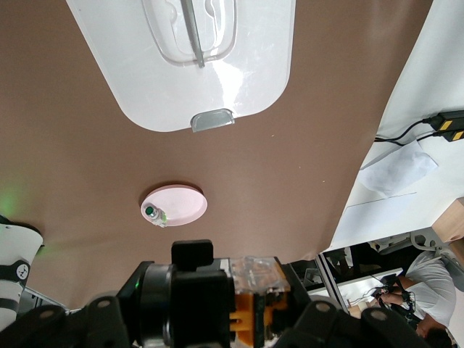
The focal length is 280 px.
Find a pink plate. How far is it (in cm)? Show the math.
Position in the image: (184, 204)
Opposite edges: (140, 208), (207, 202)
Apparent size = sqrt((207 - 140)^2 + (208 - 202)^2) = 67 px
True size ≈ 18.4 cm
Depth = focal length * true size / apparent size = 280 * 18.4 / 67 = 76.9 cm
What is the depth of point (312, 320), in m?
0.10
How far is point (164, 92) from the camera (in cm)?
36.7
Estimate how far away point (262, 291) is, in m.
0.12
